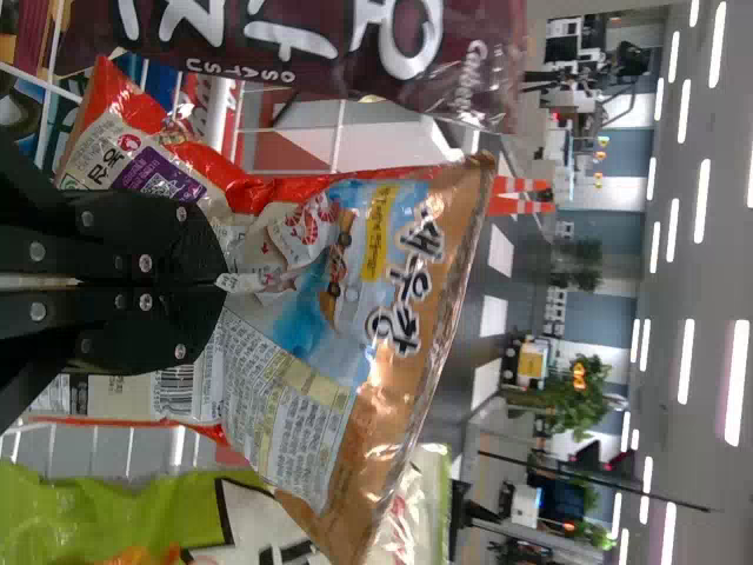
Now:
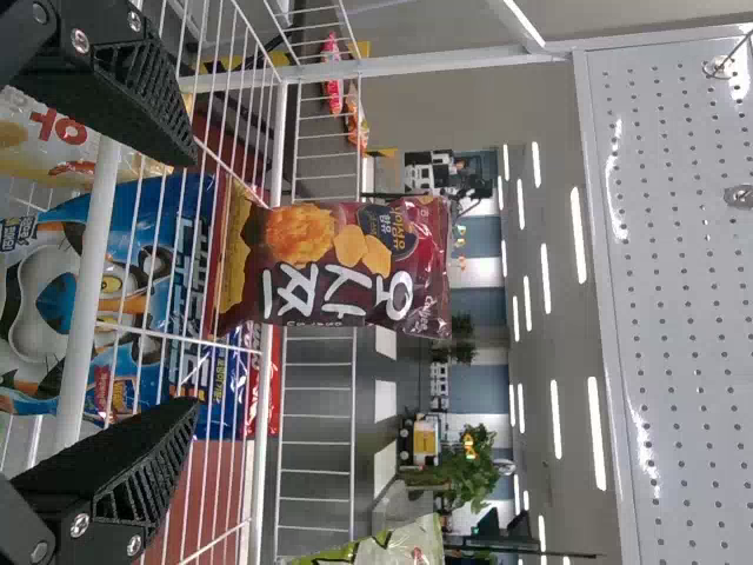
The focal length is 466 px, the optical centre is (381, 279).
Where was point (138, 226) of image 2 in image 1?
out of view
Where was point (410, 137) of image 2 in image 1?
out of view
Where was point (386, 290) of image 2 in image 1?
[378, 2]
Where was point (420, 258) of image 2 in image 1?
out of view
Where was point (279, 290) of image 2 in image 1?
out of view
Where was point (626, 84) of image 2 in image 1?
out of view
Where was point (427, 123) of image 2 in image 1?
out of view
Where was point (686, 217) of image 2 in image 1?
out of view
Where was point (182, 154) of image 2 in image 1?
out of view
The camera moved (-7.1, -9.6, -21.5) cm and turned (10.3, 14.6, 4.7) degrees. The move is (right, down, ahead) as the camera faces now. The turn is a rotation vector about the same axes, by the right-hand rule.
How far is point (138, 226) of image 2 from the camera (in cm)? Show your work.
In image 1: out of view, so can't triangulate
Depth ≈ 46.9 cm
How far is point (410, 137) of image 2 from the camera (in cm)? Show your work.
In image 1: out of view, so can't triangulate
Depth ≈ 233.6 cm
